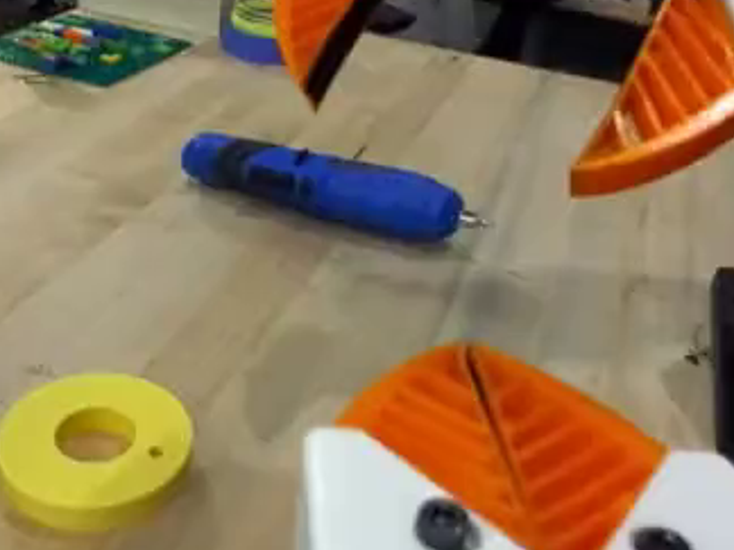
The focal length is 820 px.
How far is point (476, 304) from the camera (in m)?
0.517
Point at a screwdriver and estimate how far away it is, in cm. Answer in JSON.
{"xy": [320, 186], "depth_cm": 56.6}
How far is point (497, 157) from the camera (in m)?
0.710
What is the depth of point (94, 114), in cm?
71.4
